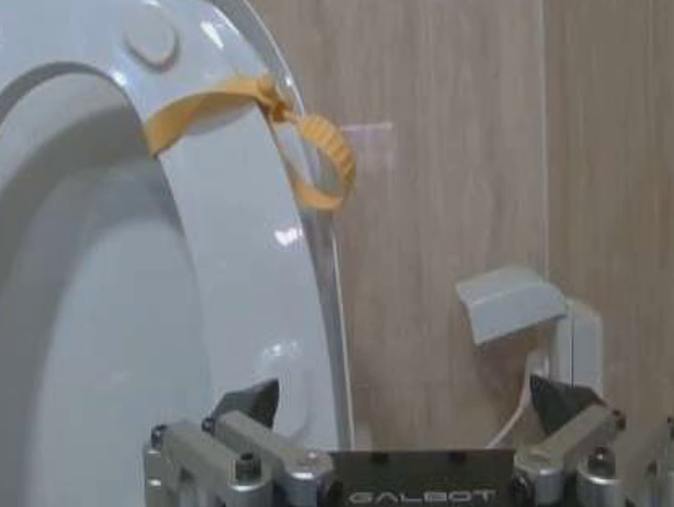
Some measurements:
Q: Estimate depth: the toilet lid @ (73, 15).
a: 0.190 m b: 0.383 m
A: b
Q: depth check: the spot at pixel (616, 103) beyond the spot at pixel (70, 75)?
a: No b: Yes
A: b
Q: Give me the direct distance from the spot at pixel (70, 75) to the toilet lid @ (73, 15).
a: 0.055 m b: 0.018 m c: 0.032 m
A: c
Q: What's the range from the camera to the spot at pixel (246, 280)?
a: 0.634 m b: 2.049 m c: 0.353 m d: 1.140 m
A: c
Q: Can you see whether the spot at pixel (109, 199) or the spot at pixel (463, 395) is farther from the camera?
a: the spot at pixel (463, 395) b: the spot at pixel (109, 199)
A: a
